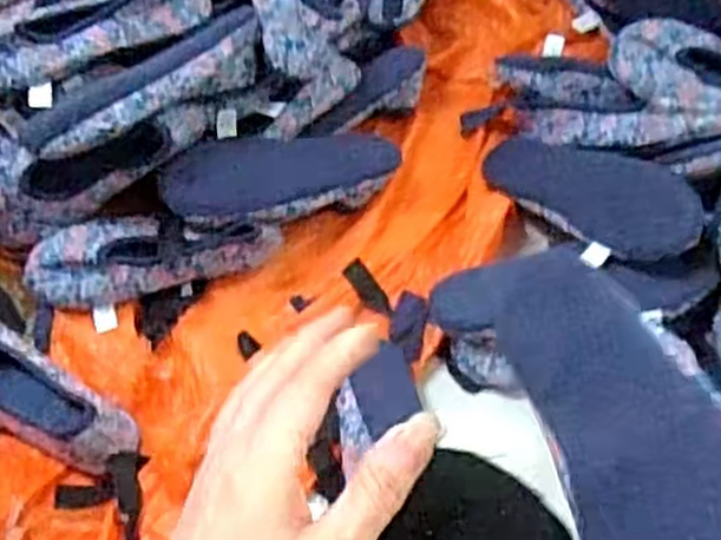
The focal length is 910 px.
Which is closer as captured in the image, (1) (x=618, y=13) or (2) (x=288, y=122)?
(2) (x=288, y=122)

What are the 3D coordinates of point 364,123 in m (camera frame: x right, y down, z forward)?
(0.004, -0.174, 1.070)

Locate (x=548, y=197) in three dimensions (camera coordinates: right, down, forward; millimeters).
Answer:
(190, -74, 930)

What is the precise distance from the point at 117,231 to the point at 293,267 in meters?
0.19

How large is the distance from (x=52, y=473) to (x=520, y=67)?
0.66m

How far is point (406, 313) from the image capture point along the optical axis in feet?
3.11

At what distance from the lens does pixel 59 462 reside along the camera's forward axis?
2.816ft

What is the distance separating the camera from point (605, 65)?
991 millimetres

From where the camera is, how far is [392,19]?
1079 mm

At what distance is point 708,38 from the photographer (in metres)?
0.96

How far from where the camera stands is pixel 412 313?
0.95 m

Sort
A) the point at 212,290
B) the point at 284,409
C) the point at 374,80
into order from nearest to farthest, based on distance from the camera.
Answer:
1. the point at 284,409
2. the point at 212,290
3. the point at 374,80

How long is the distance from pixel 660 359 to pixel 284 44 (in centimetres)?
60.9

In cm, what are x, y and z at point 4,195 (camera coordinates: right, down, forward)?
(-35.9, -7.5, 89.8)

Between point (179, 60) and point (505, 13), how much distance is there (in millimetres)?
451

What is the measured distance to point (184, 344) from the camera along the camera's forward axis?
36.33 inches

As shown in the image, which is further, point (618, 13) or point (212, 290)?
point (618, 13)

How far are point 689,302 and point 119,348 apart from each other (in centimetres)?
54.6

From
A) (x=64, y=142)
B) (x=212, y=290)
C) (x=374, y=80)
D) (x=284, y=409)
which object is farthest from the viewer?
(x=374, y=80)

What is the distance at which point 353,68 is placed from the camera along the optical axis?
3.383ft

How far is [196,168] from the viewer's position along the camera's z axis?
926 millimetres

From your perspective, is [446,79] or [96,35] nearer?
[96,35]

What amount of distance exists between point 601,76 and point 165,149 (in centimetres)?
47.5
